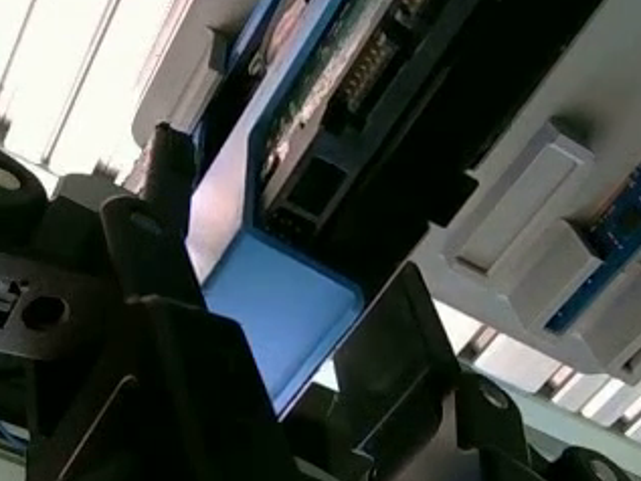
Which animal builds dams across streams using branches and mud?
A beaver
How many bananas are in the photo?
There are no bananas in the photo.
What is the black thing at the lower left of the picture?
It is part of the robot's gripper.
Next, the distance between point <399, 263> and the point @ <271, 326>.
About 2.2 cm apart.
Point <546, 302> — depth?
I'd estimate 28.1 cm.
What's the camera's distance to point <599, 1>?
Maybe 10.6 cm.
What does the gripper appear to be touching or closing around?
A blue plastic part
